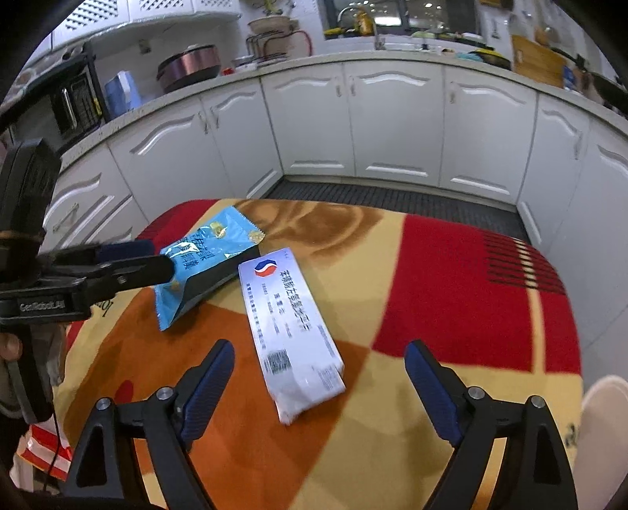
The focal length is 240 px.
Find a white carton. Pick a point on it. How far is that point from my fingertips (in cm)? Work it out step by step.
Where the fingertips would meet: at (317, 345), depth ≈ 12.9 cm
White carton: at (302, 365), depth ≈ 12.7 cm
Ahead = object depth - fingertip depth = 12.7 - 12.9 = -0.2 cm
Right of the fingertips ≈ -0.9 cm
Down from the fingertips ≈ 1.2 cm
Straight-line distance = √(ahead² + right² + down²) = √((-0.2)² + (-0.9)² + 1.2²) = 1.5 cm
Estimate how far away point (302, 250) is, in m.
0.220
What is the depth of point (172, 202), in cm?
73.9
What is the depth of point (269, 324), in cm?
14.9
